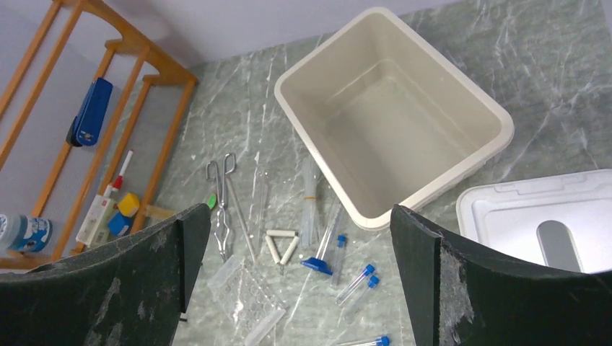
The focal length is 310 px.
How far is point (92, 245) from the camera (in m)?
0.70
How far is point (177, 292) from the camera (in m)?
0.12
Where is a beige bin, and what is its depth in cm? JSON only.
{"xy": [400, 126], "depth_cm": 54.9}
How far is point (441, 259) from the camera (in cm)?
9.1
